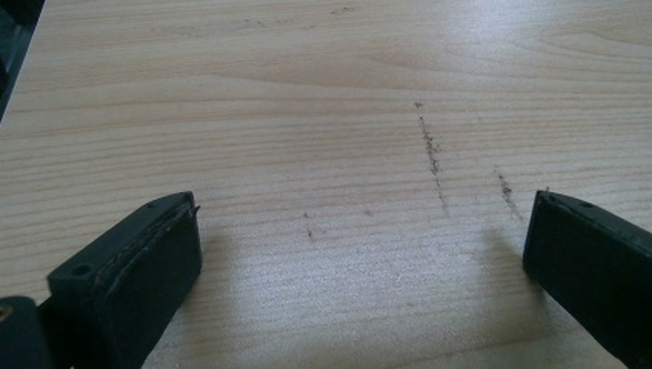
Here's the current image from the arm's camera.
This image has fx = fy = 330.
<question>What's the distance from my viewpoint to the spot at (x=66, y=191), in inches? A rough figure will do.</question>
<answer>4 in</answer>
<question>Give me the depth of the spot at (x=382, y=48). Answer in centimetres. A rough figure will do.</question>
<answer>13 cm</answer>
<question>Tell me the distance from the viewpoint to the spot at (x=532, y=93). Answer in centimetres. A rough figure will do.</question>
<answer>12 cm</answer>
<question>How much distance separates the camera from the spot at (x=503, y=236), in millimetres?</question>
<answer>95 mm</answer>
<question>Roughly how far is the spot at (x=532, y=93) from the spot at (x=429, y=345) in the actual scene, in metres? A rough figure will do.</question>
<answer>0.09 m</answer>
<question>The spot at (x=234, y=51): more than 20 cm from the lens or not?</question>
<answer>Nope</answer>
